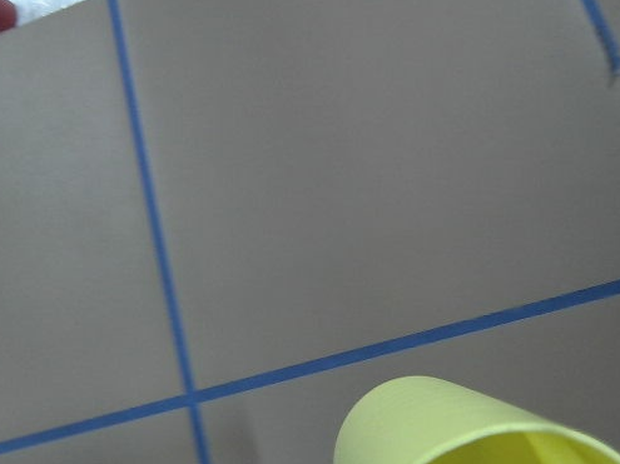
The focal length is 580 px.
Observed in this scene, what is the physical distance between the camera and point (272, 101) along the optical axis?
1.672ft

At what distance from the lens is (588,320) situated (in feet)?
1.380

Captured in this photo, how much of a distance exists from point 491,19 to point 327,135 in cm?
16.5

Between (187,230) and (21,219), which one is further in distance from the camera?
(21,219)

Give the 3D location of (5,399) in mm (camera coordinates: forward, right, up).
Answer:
(514, -269, -148)

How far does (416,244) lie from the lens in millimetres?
458

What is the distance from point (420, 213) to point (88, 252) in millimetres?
295

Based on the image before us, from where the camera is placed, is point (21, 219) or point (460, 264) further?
point (21, 219)

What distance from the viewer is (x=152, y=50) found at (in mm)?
548

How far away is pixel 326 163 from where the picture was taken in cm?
48.8

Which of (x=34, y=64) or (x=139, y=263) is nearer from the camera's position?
(x=139, y=263)

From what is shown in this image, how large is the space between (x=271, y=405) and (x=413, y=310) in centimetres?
13.5

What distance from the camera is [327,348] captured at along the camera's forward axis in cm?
45.9

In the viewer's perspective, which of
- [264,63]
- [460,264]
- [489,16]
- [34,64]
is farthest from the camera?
[34,64]

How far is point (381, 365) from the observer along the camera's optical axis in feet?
1.469

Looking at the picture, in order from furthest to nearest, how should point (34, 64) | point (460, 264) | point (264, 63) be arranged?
1. point (34, 64)
2. point (264, 63)
3. point (460, 264)

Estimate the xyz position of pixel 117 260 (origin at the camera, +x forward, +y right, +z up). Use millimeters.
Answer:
(515, -171, -25)

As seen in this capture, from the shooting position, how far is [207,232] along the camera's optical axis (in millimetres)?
501

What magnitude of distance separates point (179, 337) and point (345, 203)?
0.178 m

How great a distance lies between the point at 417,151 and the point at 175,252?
22.1 centimetres

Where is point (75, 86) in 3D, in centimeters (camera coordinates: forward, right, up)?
(56.0, -22.7, 14.1)

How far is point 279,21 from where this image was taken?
52.3cm

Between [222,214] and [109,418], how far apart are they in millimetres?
195
